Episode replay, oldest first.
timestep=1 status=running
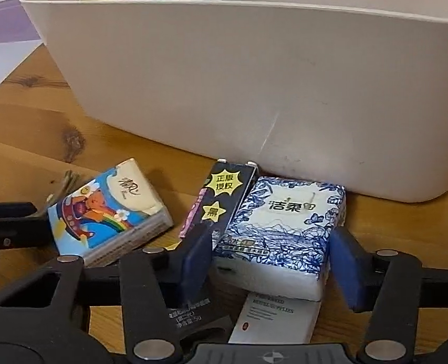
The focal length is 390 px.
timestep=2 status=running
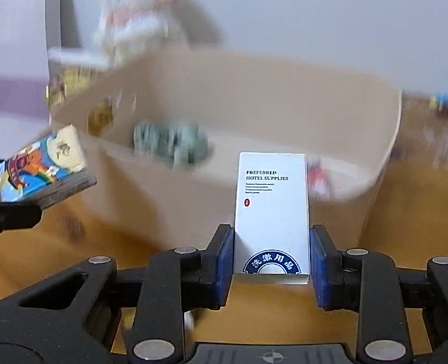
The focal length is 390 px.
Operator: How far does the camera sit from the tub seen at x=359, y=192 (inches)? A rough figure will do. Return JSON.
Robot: {"estimate_in": 9}
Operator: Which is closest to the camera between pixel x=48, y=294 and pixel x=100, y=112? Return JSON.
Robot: {"estimate": "pixel x=48, y=294"}
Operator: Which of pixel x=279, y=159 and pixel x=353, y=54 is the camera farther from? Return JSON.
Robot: {"estimate": "pixel x=353, y=54"}
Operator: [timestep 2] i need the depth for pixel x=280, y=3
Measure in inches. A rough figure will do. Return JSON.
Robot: {"estimate_in": 22}
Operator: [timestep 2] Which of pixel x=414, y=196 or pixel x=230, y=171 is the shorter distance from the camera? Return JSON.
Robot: {"estimate": "pixel x=414, y=196"}
